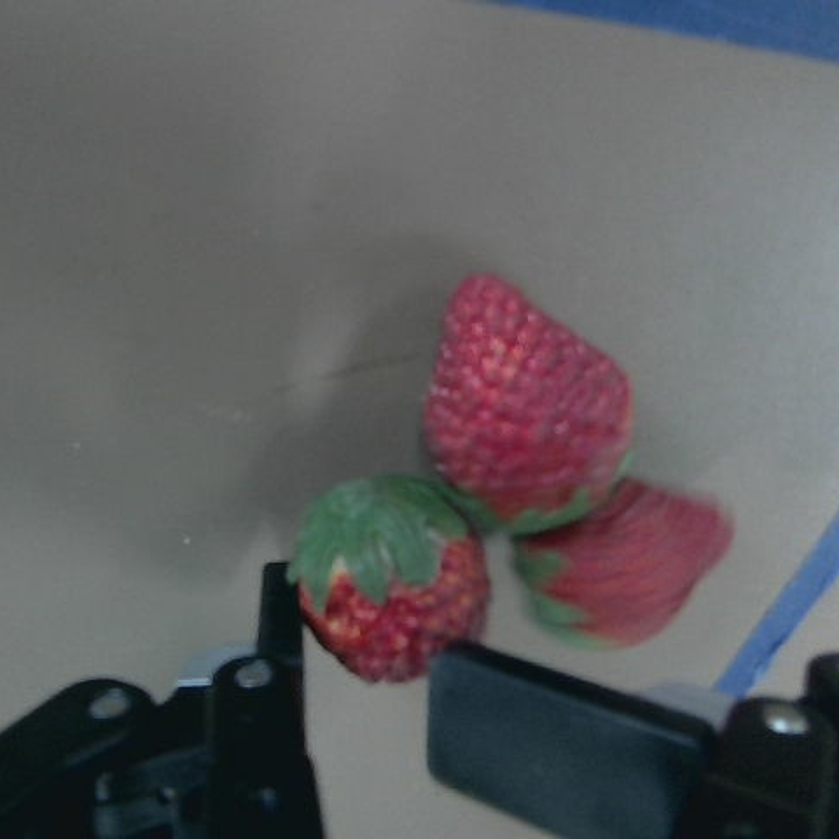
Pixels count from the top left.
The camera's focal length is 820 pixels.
Which gripper-frame move puts the fingers right at the strawberry at <388, 563>?
A. right 2 mm; down 23 mm; back 31 mm
B. right 2 mm; up 23 mm; back 31 mm

B. right 2 mm; up 23 mm; back 31 mm

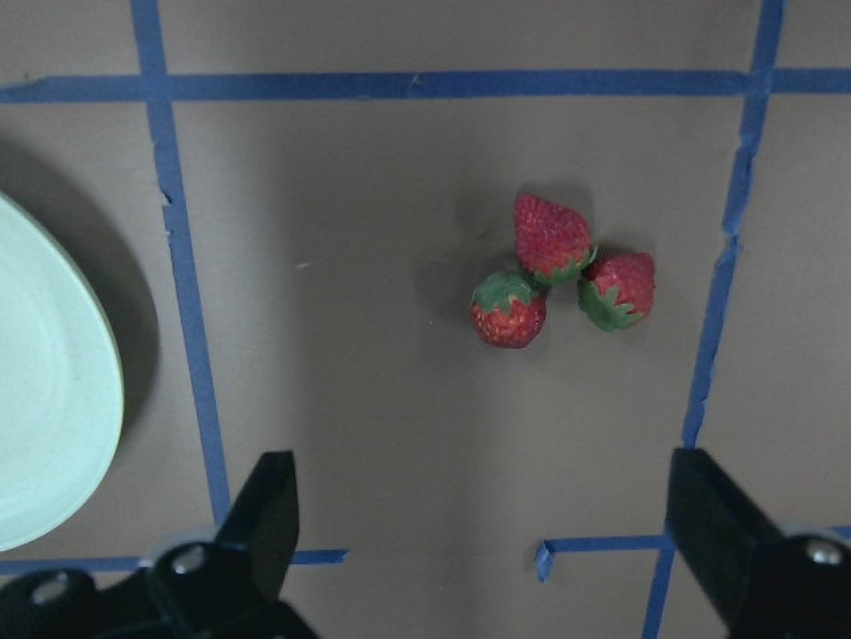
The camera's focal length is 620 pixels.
Which gripper-frame move puts the fingers right at the strawberry at <509, 306>?
A. right 16 mm; down 23 mm; forward 101 mm
B. right 16 mm; up 23 mm; forward 101 mm

B. right 16 mm; up 23 mm; forward 101 mm

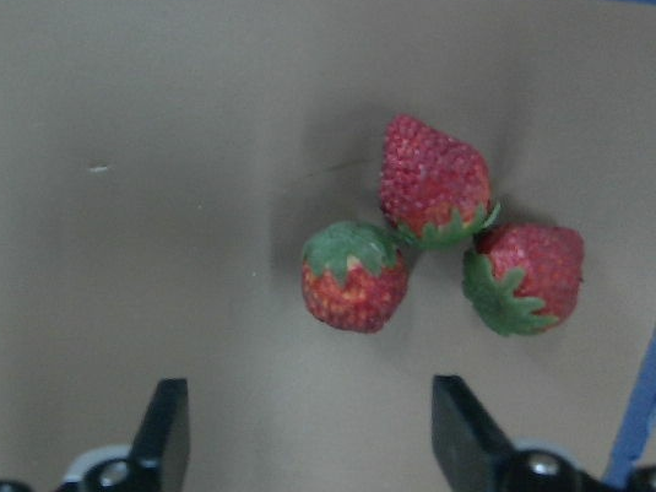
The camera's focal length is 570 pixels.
Which gripper-frame move puts the fingers right at the strawberry at <524, 268>?
A. left 57 mm; up 40 mm; back 4 mm
B. right 57 mm; down 40 mm; back 4 mm
C. left 57 mm; down 40 mm; back 4 mm
D. right 57 mm; up 40 mm; back 4 mm

D. right 57 mm; up 40 mm; back 4 mm

